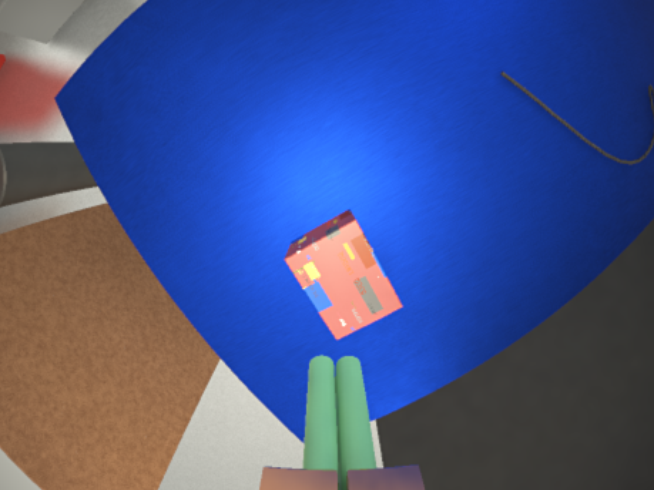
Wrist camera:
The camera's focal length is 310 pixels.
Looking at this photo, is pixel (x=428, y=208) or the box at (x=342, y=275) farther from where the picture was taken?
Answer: Pixel (x=428, y=208)
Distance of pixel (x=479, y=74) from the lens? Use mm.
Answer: About 234 mm
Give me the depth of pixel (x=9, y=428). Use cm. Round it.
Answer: About 21 cm
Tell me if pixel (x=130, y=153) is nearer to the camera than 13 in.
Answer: Yes
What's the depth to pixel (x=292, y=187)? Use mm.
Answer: About 261 mm
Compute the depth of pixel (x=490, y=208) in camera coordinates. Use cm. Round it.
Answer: About 27 cm
